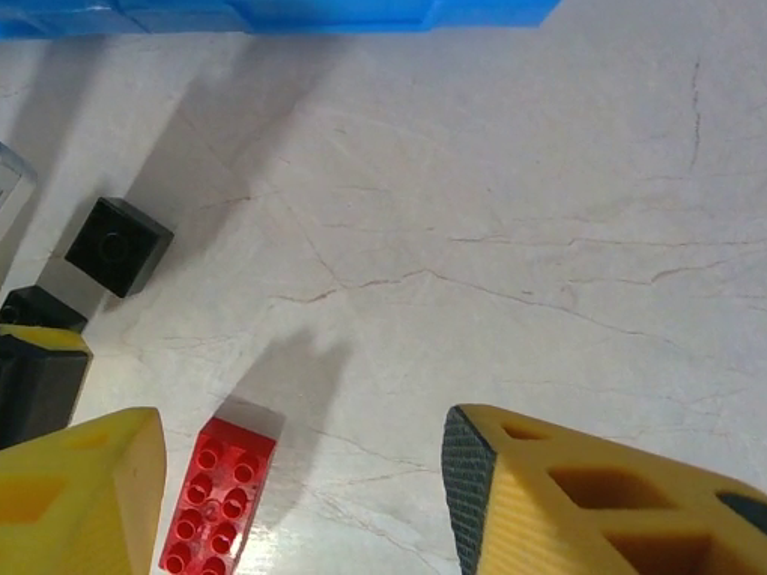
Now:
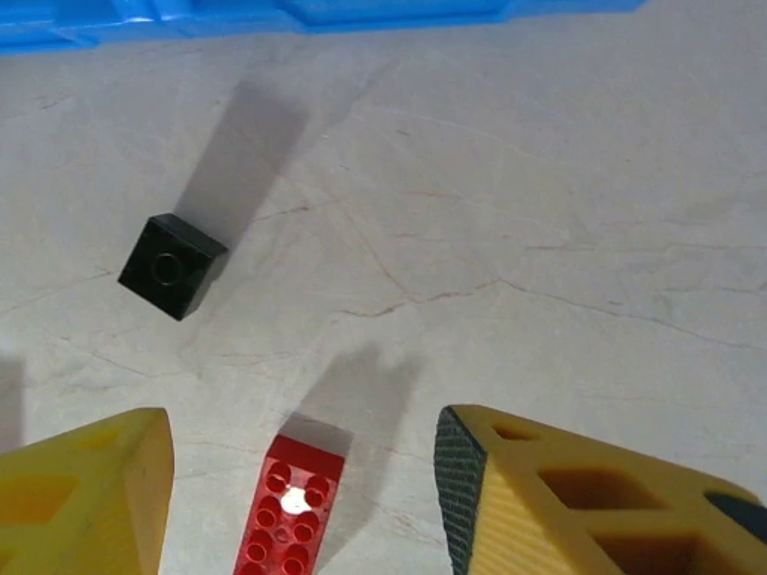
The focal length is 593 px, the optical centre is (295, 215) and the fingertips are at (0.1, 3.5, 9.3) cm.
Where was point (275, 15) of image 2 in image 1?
[224, 10]
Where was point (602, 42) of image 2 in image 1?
[515, 57]
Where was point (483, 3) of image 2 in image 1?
[409, 12]
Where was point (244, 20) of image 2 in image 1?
[196, 13]
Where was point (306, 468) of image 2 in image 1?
[238, 449]
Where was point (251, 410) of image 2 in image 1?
[189, 392]
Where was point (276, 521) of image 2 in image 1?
[206, 499]
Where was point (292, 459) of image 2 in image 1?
[225, 441]
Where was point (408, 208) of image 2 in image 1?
[343, 200]
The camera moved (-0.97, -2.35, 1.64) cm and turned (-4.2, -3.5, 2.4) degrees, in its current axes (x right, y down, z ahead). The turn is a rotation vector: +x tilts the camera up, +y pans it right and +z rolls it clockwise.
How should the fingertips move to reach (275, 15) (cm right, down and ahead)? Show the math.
In image 1: (224, 10)
Lens distortion: small
With the camera's turn undone = (224, 10) rotated by (4.2, 3.5, -2.4) degrees = (249, -36)
Shift in y = -36 - 15 = -51 px
Pixels from centre = -36 - 215 = -251 px
Depth = (focal length * move down - pixels from centre * move ahead) / shift = (593 * (-2.35) - (-251) * 1.64) / (-51) = (-1393.55 - (-411.64)) / (-51) = -981.91 / (-51) = 19.3 cm
Right of the camera = (x - centre x) * depth / focal length = (275 - 295) * 19.3 / 593 = -0.7 cm
Down from the camera = (y - centre y) * depth / focal length = (15 - 215) * 19.3 / 593 = -6.5 cm
From the fingertips = (right, down, depth) - fingertips = (-0.7, -6.5, 19.3) - (0.1, 3.5, 9.3) = (-0.8, -10.0, 10.0) cm
Between the fingers? no
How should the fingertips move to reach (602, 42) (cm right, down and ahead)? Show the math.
In image 1: (515, 57)
Lens distortion: small
With the camera's turn undone = (515, 57) rotated by (4.2, 3.5, -2.4) degrees = (555, -6)
Shift in y = -6 - 42 = -48 px
Pixels from centre = -6 - 215 = -221 px
Depth = (focal length * move down - pixels from centre * move ahead) / shift = (593 * (-2.35) - (-221) * 1.64) / (-48) = (-1393.55 - (-362.44)) / (-48) = -1031.11 / (-48) = 21.5 cm
Right of the camera ~ 11.3 cm
Down from the camera ~ -6.3 cm
From the fingertips = (right, down, depth) - fingertips = (11.3, -6.3, 21.5) - (0.1, 3.5, 9.3) = (11.2, -9.8, 12.2) cm
Between the fingers? no
